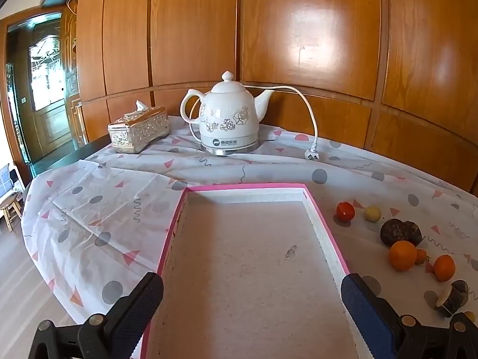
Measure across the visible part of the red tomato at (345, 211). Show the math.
Real size ≈ 3.1 cm
Edges: (345, 201), (345, 223)
Apparent size = 223 - 201 = 22 px
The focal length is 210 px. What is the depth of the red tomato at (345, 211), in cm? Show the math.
Distance from the camera = focal length × real size / apparent size = 210 × 3.1 / 22 = 29.6 cm
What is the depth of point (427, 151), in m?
0.41
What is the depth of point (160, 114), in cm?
55.6
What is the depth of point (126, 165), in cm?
45.2
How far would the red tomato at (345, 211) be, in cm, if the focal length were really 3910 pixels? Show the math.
Distance from the camera = focal length × real size / apparent size = 3910 × 3.1 / 22 = 551.0 cm
